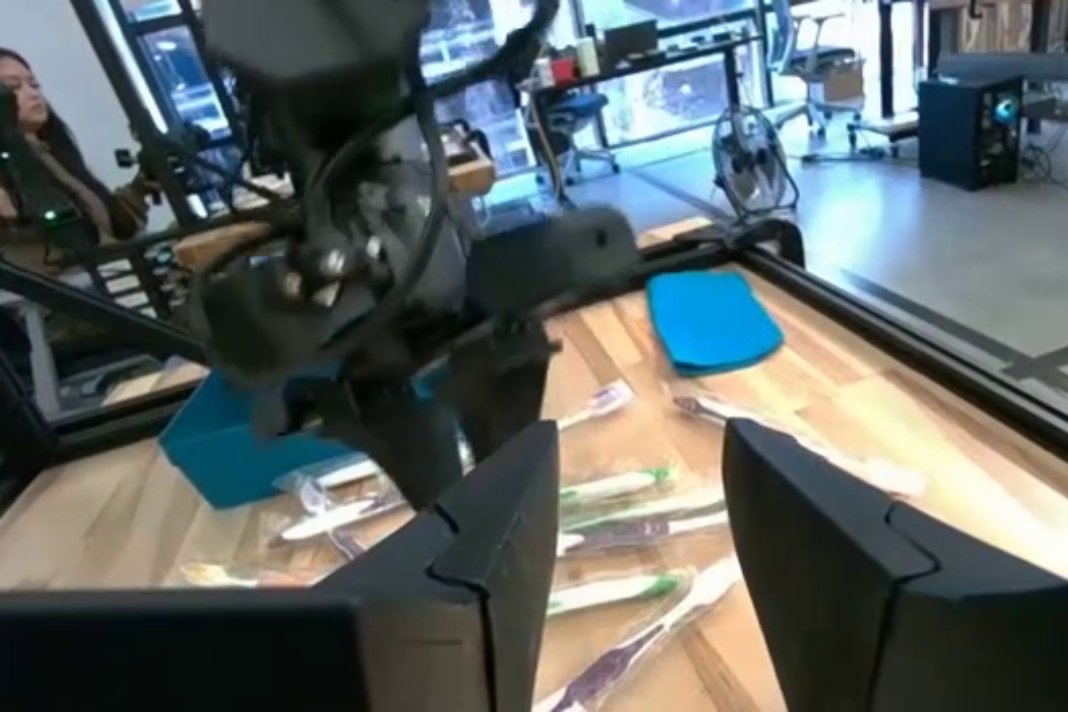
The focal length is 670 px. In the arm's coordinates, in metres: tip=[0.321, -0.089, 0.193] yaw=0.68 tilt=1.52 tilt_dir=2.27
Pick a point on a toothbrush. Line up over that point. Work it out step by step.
Toothbrush: pixel (603, 674)
Spot straight below the gripper: below the image
Gap right in the image ≈ -0.053 m
Gap up in the image ≈ 0.124 m
Image right, in the arm's axes = (cos(yaw), sin(yaw)) = (cos(0.68), sin(0.68)) = (0.778, 0.629)
Image up, in the arm's axes = (-sin(yaw), cos(yaw)) = (-0.629, 0.778)
Move = gap right * image right + gap up * image up = -0.053 * (0.778, 0.629) + 0.124 * (-0.629, 0.778) = (-0.119, 0.063) m
Goal = tip + move = (0.321, -0.089) + (-0.119, 0.063) = (0.202, -0.026) m
Distance to move = sqrt((-0.119)^2 + 0.063^2) = 0.135 m
Lined up to begin with (within 0.02 m)? 0.135 >= 0.02, so no
